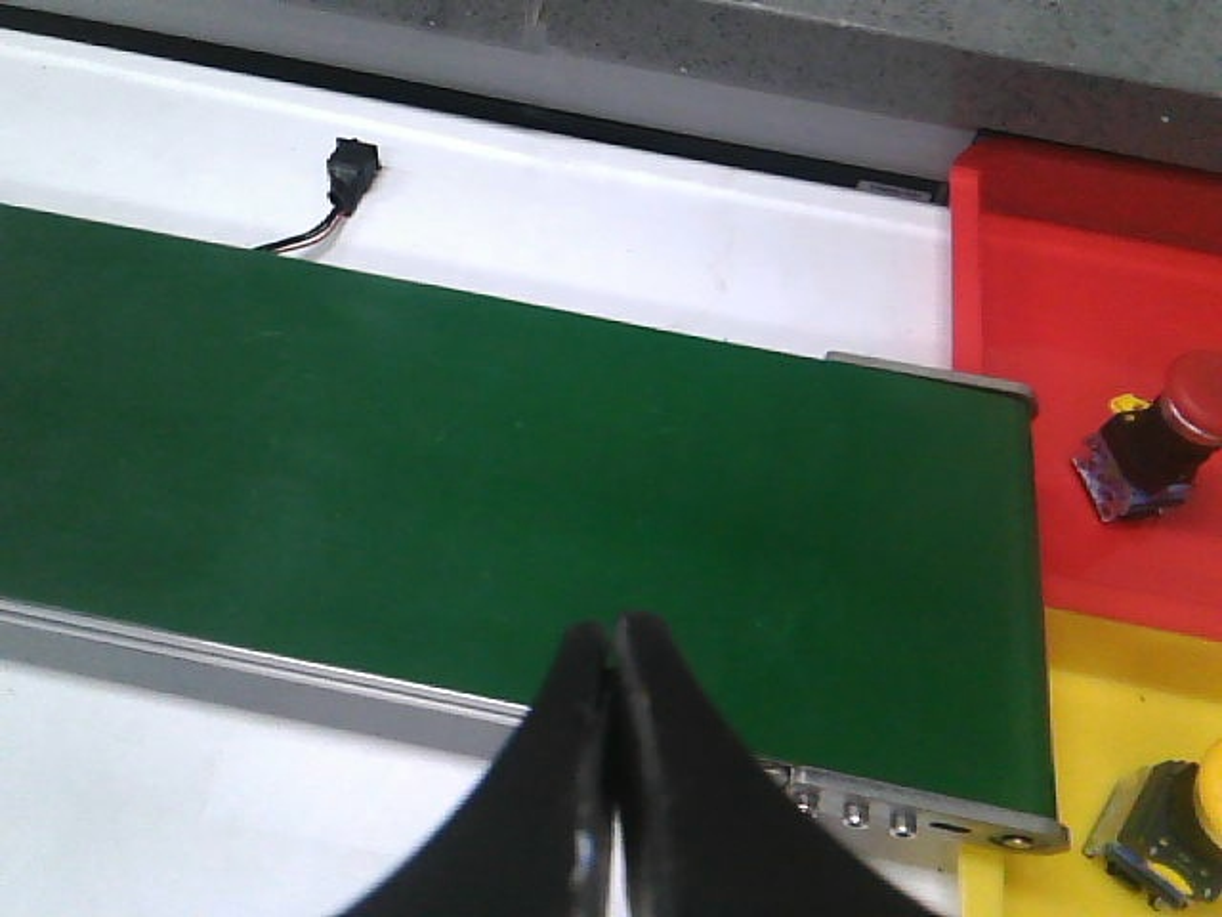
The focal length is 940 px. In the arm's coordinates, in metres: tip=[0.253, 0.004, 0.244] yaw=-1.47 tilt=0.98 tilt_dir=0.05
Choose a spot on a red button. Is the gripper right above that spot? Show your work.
Red button: pixel (1194, 377)
Spot straight below the gripper: (584, 916)
Gap right in the image: about 0.221 m
Gap up in the image: about 0.174 m
Image right, in the arm's axes = (cos(yaw), sin(yaw)) = (cos(-1.47), sin(-1.47)) = (0.101, -0.995)
Image up, in the arm's axes = (-sin(yaw), cos(yaw)) = (0.995, 0.101)
Move = gap right * image right + gap up * image up = 0.221 * (0.101, -0.995) + 0.174 * (0.995, 0.101) = (0.195, -0.202) m
New position = tip + move = (0.253, 0.004) + (0.195, -0.202) = (0.448, -0.198) m
Length of the move = sqrt(0.195^2 + (-0.202)^2) = 0.281 m
Lined up (within 0.02 m)? 0.281 >= 0.02, so no
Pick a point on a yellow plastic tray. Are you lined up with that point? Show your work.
Yellow plastic tray: pixel (1135, 688)
Spot straight below the gripper: (584, 916)
Gap right in the image: about 0.210 m
Gap up in the image: about 0.087 m
Image right, in the arm's axes = (cos(yaw), sin(yaw)) = (cos(-1.47), sin(-1.47)) = (0.101, -0.995)
Image up, in the arm's axes = (-sin(yaw), cos(yaw)) = (0.995, 0.101)
Move = gap right * image right + gap up * image up = 0.210 * (0.101, -0.995) + 0.087 * (0.995, 0.101) = (0.108, -0.200) m
New position = tip + move = (0.253, 0.004) + (0.108, -0.200) = (0.361, -0.196) m
Length of the move = sqrt(0.108^2 + (-0.200)^2) = 0.227 m
Lined up (within 0.02 m)? 0.227 >= 0.02, so no
